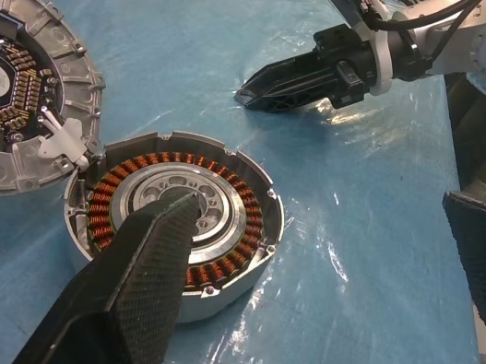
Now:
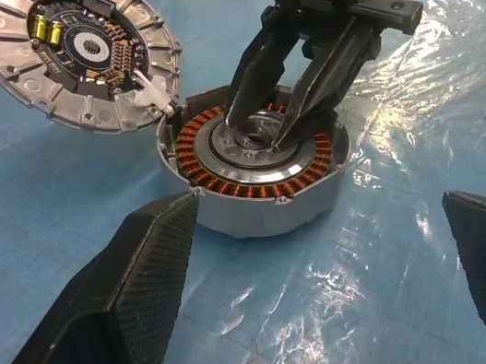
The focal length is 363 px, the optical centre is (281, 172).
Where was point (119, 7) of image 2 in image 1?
[29, 29]
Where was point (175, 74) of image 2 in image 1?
[94, 116]
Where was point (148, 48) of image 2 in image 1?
[63, 82]
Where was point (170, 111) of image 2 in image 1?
[84, 163]
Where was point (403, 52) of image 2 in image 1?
hidden
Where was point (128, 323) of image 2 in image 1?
on the gripper
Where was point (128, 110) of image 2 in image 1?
[30, 163]
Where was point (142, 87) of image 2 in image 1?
[51, 132]
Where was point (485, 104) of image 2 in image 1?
[401, 163]
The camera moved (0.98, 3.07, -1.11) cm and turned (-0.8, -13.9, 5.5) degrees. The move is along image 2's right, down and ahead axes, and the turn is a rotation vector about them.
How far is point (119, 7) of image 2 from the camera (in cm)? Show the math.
In image 1: (29, 29)
Lens distortion: too large to triangulate
Depth ≈ 18.1 cm
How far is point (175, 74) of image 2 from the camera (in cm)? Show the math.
In image 1: (94, 116)
Lens distortion: small
With the camera's turn undone = (94, 116) rotated by (0.8, 13.9, -5.5) degrees = (190, 129)
Shift in y = 129 − 74 = 55 px
Pixels from centre = 129 − 172 = -43 px
Depth = (focal length × move down − pixels from centre × move ahead) / shift = (363 × 3.07 − (-43) × (-1.11)) / 55 = (1114.41 − 47.73) / 55 = 1066.68 / 55 = 19.4 cm
